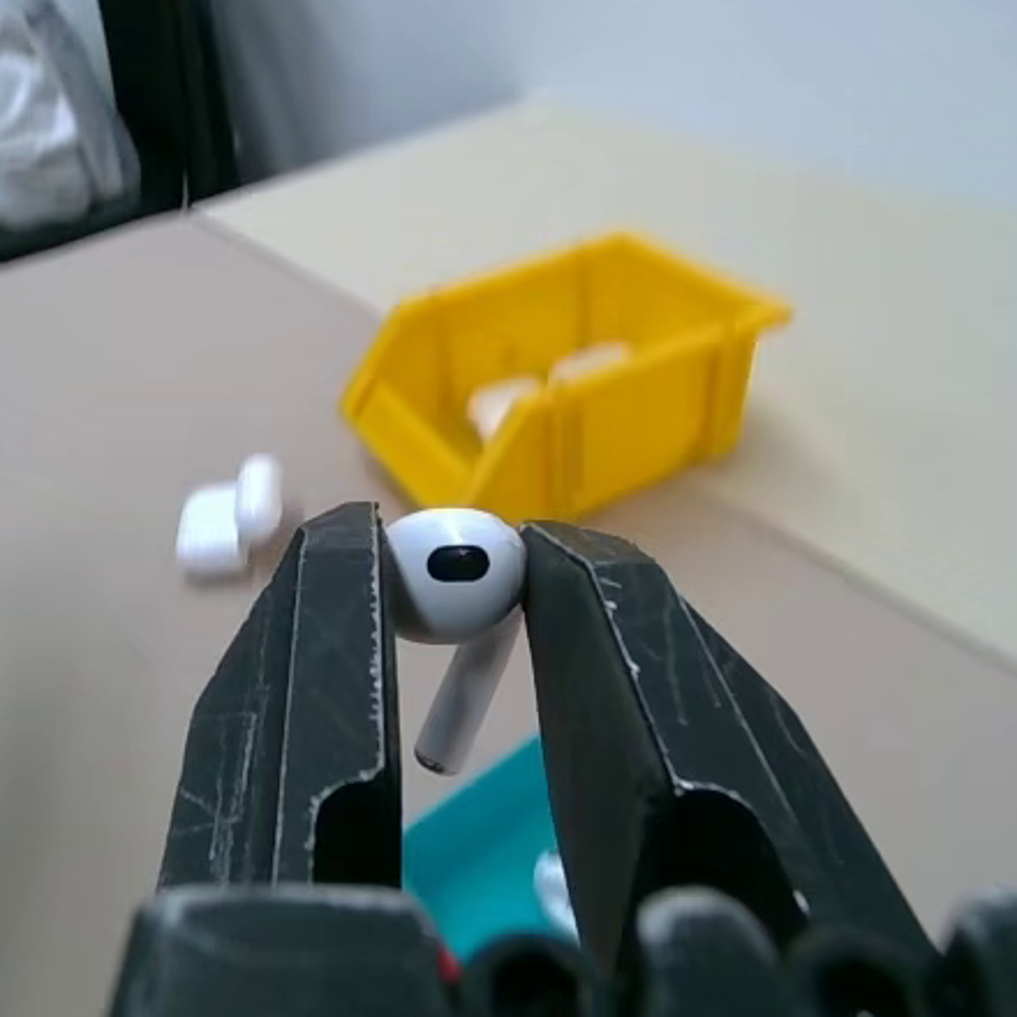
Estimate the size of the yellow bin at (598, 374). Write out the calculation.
Physical size ≈ 18.8 cm
Opposite edges: (371, 448), (789, 314)
Size in the image = √((789 − 371)² + (448 − 314)²) = 439 px
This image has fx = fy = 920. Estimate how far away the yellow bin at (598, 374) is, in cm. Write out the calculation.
Depth = focal length × physical size / size in the image = 920 × 18.8 / 439 = 39.4 cm
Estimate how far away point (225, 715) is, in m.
0.06
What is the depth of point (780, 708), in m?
0.07
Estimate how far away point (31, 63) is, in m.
1.21
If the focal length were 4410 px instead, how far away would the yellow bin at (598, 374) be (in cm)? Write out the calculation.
Depth = focal length × physical size / size in the image = 4410 × 18.8 / 439 = 188.9 cm
